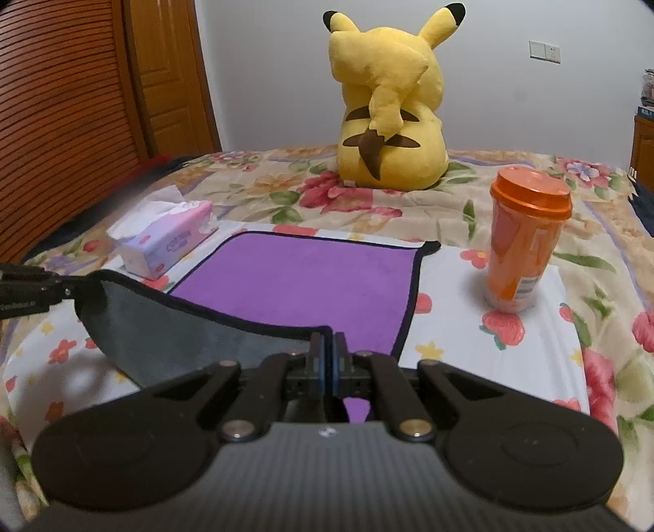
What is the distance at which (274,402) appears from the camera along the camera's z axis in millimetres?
66

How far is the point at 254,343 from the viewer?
172 mm

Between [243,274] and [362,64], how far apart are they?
0.417 metres

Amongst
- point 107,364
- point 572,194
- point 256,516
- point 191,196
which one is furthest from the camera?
point 191,196

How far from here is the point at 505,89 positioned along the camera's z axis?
1.080 meters

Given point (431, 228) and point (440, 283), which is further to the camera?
point (431, 228)

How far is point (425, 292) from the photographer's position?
31.0cm

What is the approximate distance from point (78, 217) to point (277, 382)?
0.847 m

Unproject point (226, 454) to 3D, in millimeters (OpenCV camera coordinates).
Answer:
(-19, 35, 46)

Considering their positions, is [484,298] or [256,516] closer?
[256,516]

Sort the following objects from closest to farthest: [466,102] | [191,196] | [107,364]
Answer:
[107,364] → [191,196] → [466,102]

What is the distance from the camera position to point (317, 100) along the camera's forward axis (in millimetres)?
1476

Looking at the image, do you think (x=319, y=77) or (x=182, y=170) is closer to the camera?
(x=182, y=170)

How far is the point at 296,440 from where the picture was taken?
0.052 m

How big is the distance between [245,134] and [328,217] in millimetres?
1537

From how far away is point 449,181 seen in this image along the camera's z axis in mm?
596

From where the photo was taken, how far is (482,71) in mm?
1075

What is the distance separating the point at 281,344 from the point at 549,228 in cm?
22.4

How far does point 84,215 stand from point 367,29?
1443 millimetres

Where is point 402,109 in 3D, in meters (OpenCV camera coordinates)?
(0.143, -0.305, 0.518)

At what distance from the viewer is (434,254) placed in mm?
365

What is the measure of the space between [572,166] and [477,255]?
60.1 centimetres

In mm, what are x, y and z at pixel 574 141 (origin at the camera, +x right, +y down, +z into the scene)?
(1245, -641, 1052)
